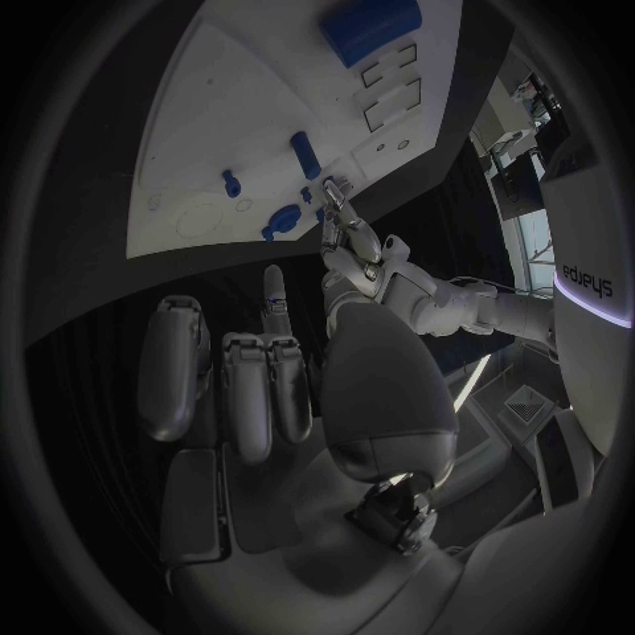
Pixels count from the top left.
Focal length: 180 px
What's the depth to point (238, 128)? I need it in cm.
~10.0 cm
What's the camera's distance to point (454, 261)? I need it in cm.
~106.5 cm
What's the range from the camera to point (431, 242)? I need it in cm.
~106.8 cm
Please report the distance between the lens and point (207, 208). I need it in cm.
~17.8 cm
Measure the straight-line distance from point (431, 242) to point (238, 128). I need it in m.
~1.366 m
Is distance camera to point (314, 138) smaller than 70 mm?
nope
